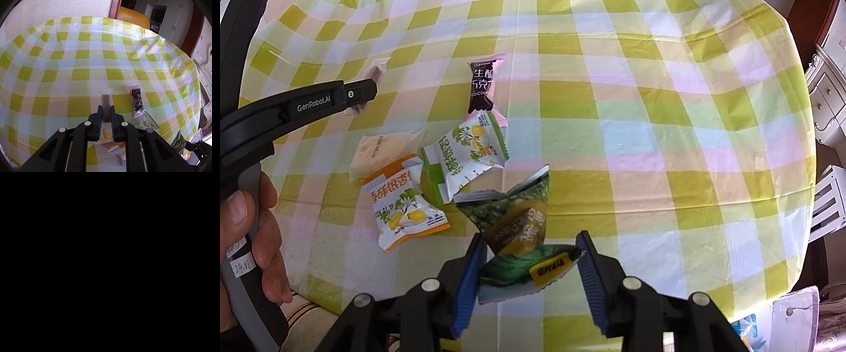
Question: I need to know which of the spot at pixel (99, 83) and the brown bar at pixel (106, 104) is farther from the camera.
Answer: The spot at pixel (99, 83)

Question: depth of the spot at pixel (119, 112)
Measure in inches.
Answer: 7.5 in

Question: How far from the spot at pixel (42, 124) is the brown bar at pixel (106, 104), in inches?
Answer: 6.5 in

Question: how far away is the spot at pixel (162, 119) from the spot at pixel (42, 101)
Measure in inches.
Answer: 13.8 in

Question: Tell me the distance from the camera to the spot at pixel (76, 120). Measure in inches.
Answer: 6.4 in

Question: Along the viewing direction, how far away is the spot at pixel (42, 101), in inches?
Answer: 6.7 in

